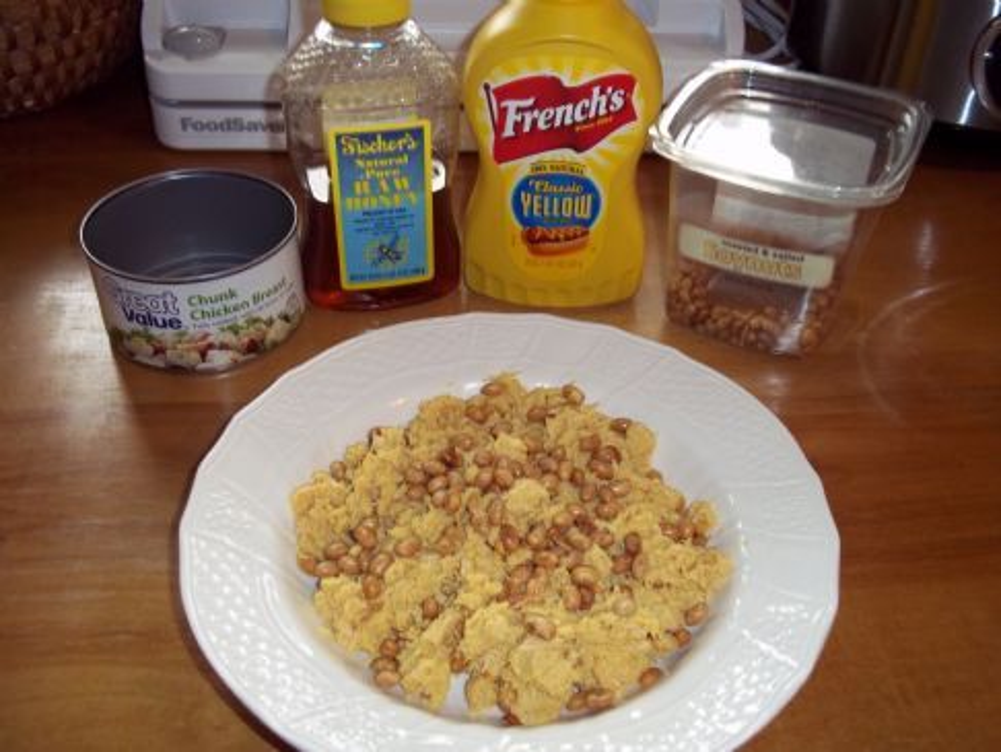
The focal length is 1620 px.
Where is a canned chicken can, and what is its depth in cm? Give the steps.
Pixel: (196, 268)
Opposite edges: (85, 252), (301, 283)
Apparent size = sqrt((301 - 85)^2 + (283 - 252)^2) = 218 px
True size: about 10.0 cm
Depth = focal length * true size / apparent size = 1620 * 10.0 / 218 = 74.3 cm
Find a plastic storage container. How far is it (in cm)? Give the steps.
Pixel: (777, 196)
Opposite edges: (717, 336), (826, 79)
Apparent size = sqrt((826 - 717)^2 + (336 - 79)^2) = 279 px
True size: about 12.9 cm
Depth = focal length * true size / apparent size = 1620 * 12.9 / 279 = 74.9 cm
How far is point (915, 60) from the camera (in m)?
0.841
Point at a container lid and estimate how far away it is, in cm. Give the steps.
Pixel: (794, 132)
Opposite edges: (660, 116), (919, 151)
Apparent size = sqrt((919 - 660)^2 + (151 - 116)^2) = 261 px
True size: about 12.4 cm
Depth = focal length * true size / apparent size = 1620 * 12.4 / 261 = 77.0 cm
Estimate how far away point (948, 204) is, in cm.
85.9
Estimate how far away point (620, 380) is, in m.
0.719
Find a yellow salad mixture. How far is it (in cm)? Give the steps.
Pixel: (507, 553)
Opposite edges: (297, 528), (726, 582)
Apparent size = sqrt((726 - 297)^2 + (582 - 528)^2) = 432 px
True size: about 17.3 cm
Depth = focal length * true size / apparent size = 1620 * 17.3 / 432 = 64.9 cm
